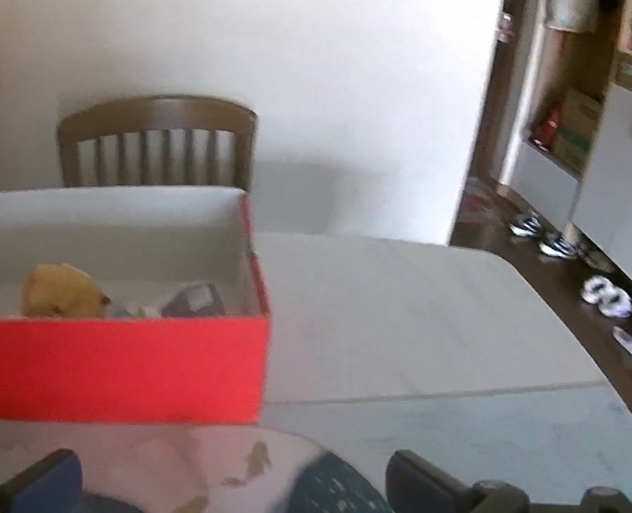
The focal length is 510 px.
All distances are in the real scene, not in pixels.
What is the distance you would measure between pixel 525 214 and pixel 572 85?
0.845m

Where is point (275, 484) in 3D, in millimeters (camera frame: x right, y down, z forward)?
(-26, 163, 346)

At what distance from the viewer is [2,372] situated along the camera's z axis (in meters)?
0.317

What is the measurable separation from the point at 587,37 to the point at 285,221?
2.380 m

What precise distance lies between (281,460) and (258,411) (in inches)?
1.70

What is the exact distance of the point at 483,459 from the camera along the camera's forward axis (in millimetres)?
398

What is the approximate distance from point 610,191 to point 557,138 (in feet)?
1.669

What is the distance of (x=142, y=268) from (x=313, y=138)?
83.5 cm

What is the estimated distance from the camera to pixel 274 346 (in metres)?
0.479

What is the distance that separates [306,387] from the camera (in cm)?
43.9

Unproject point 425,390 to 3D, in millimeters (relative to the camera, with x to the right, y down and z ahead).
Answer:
(103, 119, 460)

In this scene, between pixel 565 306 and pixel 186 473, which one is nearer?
pixel 186 473

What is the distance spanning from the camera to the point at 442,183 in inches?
56.01

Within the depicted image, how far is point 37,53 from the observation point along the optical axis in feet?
3.322

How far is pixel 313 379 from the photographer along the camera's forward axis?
44.9 cm

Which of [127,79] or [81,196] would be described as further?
[127,79]

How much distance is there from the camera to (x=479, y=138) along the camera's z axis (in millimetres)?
3124

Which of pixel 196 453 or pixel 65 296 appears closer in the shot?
pixel 196 453

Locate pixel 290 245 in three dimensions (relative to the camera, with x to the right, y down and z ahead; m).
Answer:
(-0.032, -0.014, 0.645)

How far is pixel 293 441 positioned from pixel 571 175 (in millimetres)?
2619

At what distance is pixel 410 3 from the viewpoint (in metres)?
1.145

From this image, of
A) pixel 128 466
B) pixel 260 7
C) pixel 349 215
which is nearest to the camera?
pixel 128 466

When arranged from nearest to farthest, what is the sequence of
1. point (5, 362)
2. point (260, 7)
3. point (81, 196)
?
point (5, 362), point (81, 196), point (260, 7)
